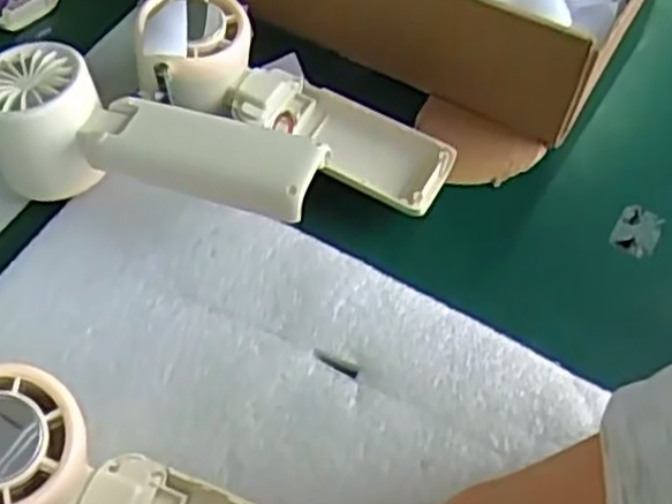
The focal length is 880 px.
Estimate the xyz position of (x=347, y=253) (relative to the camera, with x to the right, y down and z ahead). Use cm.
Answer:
(0.5, 0.0, 40.0)

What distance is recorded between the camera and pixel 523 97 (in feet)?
1.437

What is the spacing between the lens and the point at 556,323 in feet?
1.321

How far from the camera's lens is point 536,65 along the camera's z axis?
0.419m

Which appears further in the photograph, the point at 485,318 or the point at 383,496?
the point at 485,318

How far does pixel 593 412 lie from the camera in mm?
374

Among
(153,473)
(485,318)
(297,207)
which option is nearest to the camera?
(153,473)

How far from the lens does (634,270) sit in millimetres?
429

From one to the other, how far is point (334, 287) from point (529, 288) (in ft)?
0.304

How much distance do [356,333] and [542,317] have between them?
0.086 metres

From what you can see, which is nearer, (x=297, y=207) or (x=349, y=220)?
(x=297, y=207)

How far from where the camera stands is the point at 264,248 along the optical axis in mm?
396

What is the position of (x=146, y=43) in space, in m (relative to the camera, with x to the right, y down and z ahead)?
(-0.087, -0.096, 0.399)

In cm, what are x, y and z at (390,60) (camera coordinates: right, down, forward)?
(2.8, -10.1, 46.5)

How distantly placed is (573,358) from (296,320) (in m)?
0.121

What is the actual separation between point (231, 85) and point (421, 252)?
121mm

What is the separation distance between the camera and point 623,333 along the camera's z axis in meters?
0.404

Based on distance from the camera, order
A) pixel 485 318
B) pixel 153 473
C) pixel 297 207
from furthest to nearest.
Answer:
1. pixel 485 318
2. pixel 297 207
3. pixel 153 473

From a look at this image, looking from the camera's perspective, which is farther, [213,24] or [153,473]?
[213,24]

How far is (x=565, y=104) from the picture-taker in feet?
1.410

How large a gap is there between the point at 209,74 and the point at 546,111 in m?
0.166

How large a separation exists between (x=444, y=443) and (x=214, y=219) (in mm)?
141

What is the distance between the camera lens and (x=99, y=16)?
61.9 centimetres
